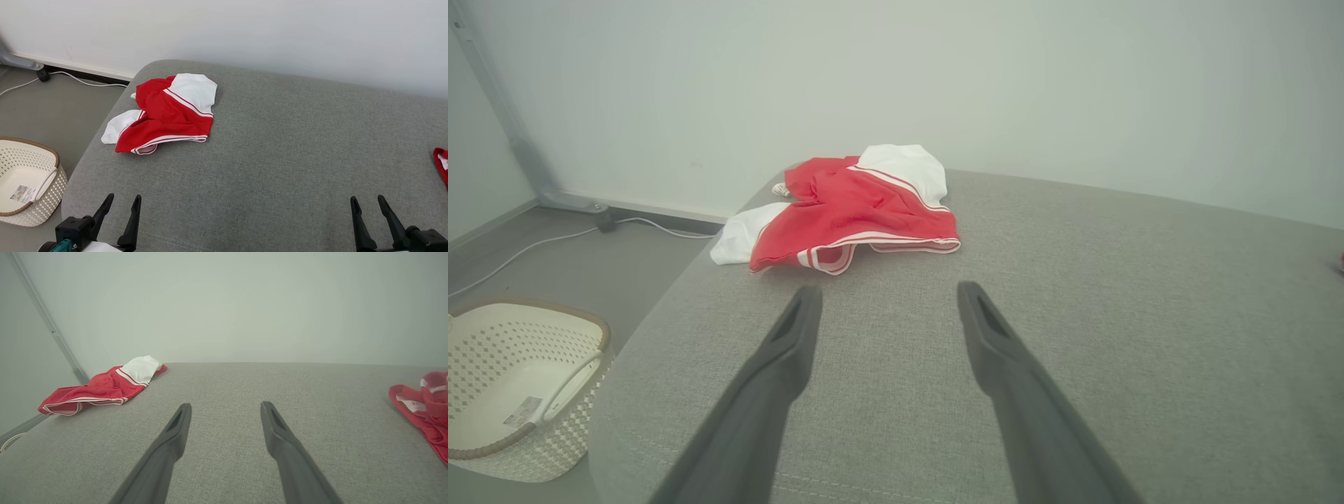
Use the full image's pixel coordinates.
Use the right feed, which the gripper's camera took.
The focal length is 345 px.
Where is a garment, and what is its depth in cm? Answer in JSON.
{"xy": [854, 209], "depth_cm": 32.6}
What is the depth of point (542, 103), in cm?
81.9
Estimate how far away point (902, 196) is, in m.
0.386
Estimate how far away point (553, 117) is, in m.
0.841
